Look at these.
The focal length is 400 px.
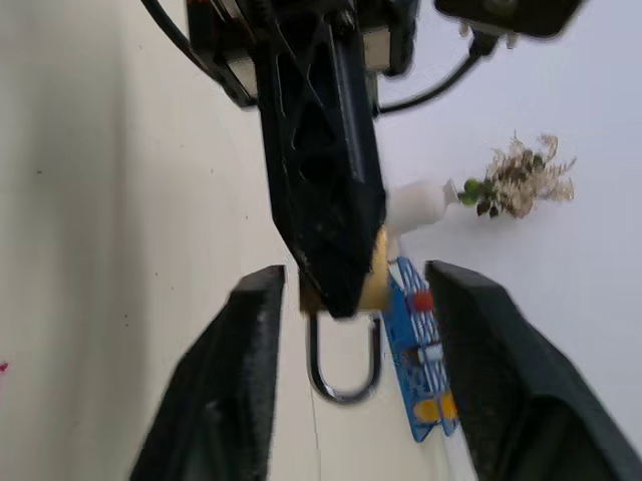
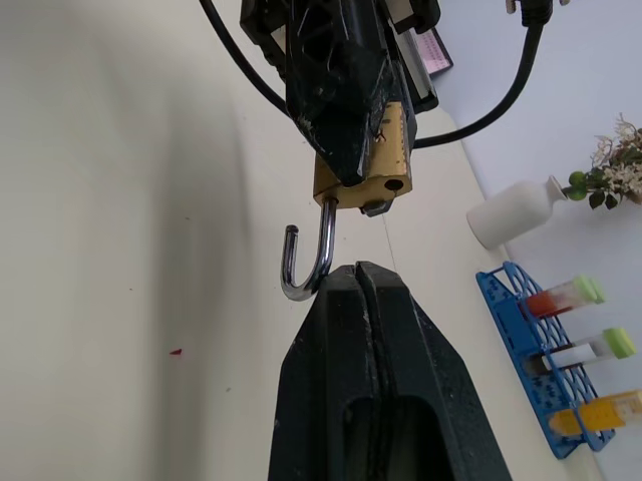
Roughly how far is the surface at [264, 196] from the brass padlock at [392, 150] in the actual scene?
About 221 mm.
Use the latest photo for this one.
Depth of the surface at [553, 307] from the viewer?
Estimated at 542 mm.
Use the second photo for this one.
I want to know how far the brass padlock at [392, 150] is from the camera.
The brass padlock at [392, 150] sits about 104 mm away.
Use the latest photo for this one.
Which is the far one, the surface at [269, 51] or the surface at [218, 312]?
My answer is the surface at [218, 312].
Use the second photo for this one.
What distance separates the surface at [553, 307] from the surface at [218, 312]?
roughly 498 mm
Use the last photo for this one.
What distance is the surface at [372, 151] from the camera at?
Depth: 104 mm.
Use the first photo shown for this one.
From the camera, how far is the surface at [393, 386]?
Around 561 mm.
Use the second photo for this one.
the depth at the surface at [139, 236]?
Depth: 217 mm.
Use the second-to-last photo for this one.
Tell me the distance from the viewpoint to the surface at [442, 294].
92 mm.
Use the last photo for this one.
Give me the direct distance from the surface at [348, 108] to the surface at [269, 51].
About 66 mm apart.
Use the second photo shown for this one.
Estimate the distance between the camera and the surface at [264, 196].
Depth: 315 mm.
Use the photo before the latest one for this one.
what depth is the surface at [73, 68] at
It's roughly 221 mm from the lens.
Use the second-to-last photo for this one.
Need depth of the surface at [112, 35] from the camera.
Close to 257 mm.
